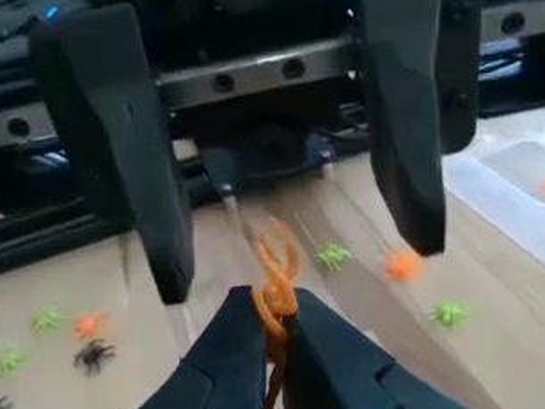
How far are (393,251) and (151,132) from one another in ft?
1.340

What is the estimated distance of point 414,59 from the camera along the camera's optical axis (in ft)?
0.415

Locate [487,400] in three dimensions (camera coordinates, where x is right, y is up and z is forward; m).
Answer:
(0.138, -0.127, 0.382)

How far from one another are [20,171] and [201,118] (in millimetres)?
63

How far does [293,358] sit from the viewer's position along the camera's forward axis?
87 mm

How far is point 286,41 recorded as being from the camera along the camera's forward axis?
0.165 metres

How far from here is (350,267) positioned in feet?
1.632

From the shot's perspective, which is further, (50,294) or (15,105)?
(50,294)

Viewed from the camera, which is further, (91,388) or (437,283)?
(437,283)

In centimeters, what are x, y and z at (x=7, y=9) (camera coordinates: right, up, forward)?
(-51.6, 38.0, 108.5)

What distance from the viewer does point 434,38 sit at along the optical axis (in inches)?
5.14

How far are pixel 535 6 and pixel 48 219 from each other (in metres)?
0.534

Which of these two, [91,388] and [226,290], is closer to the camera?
[91,388]

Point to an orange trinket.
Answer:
(272, 276)

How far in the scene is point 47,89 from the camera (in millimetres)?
142

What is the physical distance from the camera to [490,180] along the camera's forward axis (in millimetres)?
493

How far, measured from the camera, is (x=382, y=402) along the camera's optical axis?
0.065 metres

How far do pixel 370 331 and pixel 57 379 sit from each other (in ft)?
0.817
